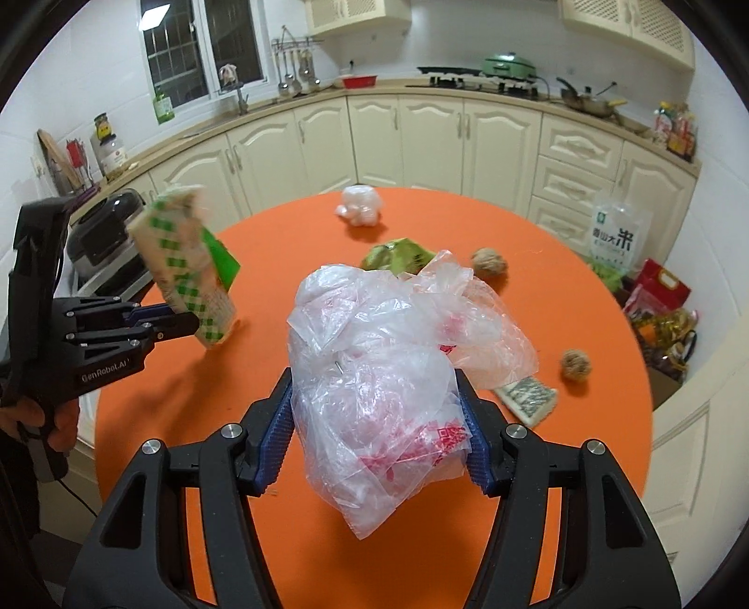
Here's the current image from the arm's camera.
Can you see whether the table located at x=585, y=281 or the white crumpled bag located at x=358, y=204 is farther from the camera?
the white crumpled bag
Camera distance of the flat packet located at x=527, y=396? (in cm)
about 15.2 centimetres
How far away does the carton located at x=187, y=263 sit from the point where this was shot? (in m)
about 0.163 metres
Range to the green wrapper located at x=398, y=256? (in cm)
about 22.5 centimetres
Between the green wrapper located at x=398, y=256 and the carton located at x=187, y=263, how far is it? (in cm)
about 15.7 centimetres
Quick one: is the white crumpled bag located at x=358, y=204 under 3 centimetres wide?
no
